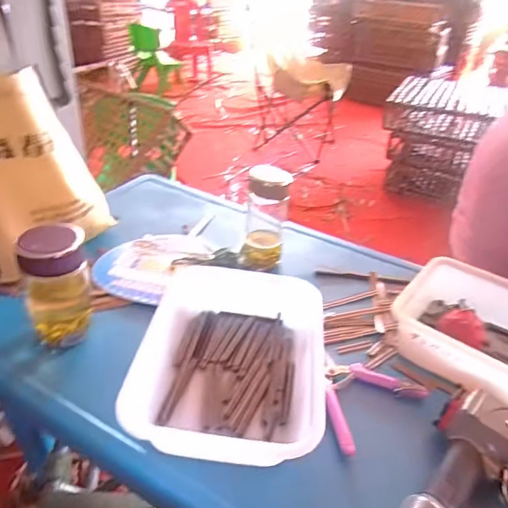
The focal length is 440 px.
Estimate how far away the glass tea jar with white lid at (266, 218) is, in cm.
73.9
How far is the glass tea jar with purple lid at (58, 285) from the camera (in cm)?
55.1
